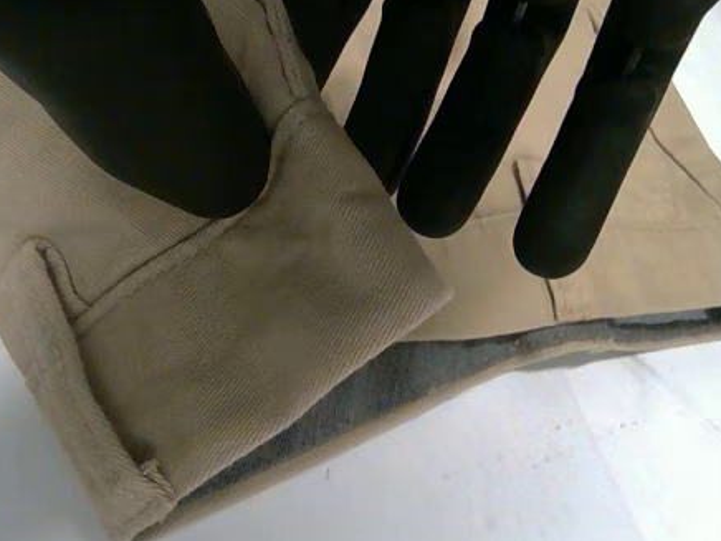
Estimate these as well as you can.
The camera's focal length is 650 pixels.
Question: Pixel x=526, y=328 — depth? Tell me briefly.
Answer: Its depth is about 21.8 cm.

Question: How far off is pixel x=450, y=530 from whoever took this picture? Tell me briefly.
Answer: Maybe 17.3 cm.

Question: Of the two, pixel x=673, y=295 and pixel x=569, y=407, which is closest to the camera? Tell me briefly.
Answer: Going with pixel x=569, y=407.

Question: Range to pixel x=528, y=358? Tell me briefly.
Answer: Pixel x=528, y=358 sits about 21.5 cm away.

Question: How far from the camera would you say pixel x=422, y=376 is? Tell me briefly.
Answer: 18.9 cm.

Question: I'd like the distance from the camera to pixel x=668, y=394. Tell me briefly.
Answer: It's about 24.6 cm away.

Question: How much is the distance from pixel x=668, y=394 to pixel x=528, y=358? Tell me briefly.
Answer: Around 7.0 cm.

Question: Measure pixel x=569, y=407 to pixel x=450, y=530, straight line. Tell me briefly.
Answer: The distance is about 6.6 cm.

